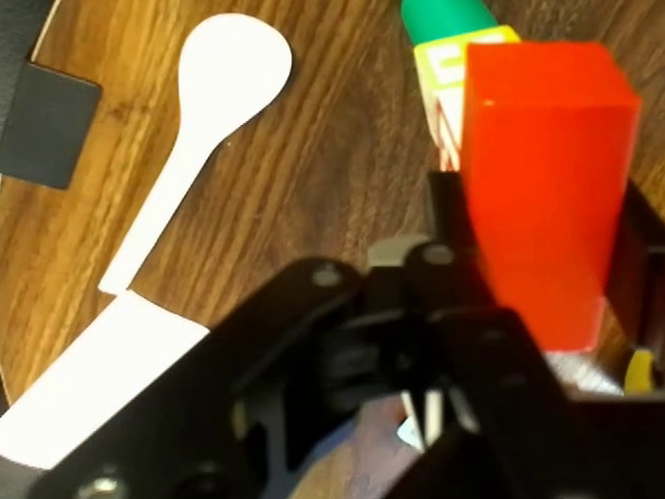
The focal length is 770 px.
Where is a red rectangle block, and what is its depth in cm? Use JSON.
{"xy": [549, 97], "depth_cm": 14.0}
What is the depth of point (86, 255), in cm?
32.0
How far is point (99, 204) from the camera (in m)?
0.31
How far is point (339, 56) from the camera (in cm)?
28.9
